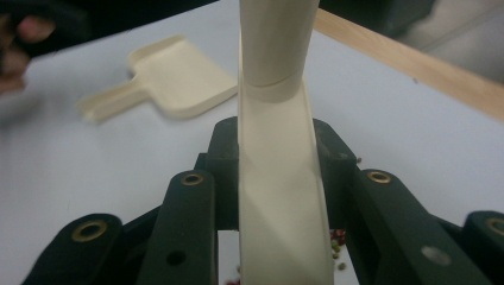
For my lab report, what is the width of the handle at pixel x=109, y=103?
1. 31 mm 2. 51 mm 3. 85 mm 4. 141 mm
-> 1.
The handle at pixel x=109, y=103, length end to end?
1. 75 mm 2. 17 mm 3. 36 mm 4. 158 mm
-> 1.
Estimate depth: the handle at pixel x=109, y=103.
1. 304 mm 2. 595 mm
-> 1.
